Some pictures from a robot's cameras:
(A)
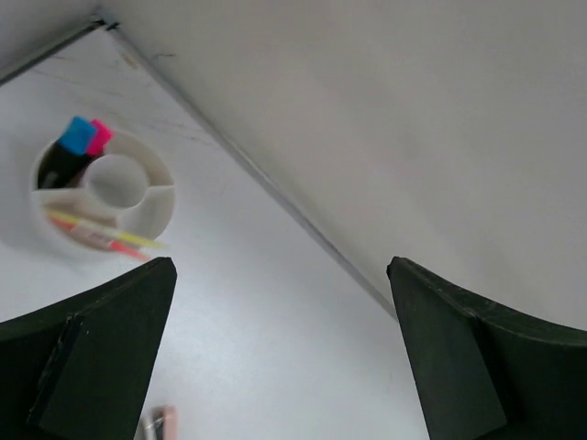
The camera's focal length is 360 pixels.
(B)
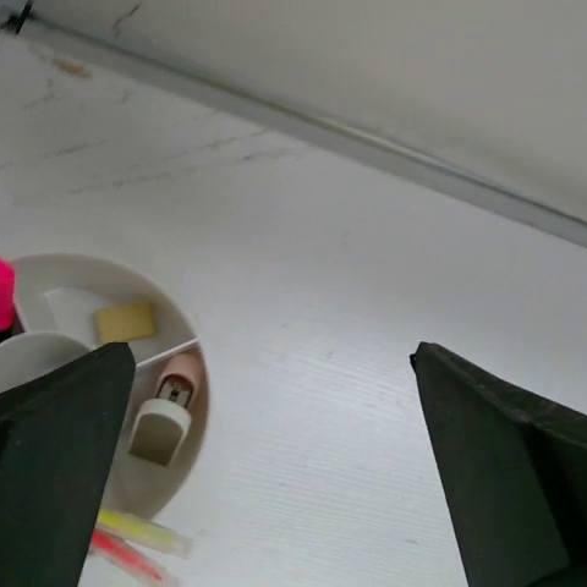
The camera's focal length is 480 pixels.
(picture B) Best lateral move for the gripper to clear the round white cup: right.
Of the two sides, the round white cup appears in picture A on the left.
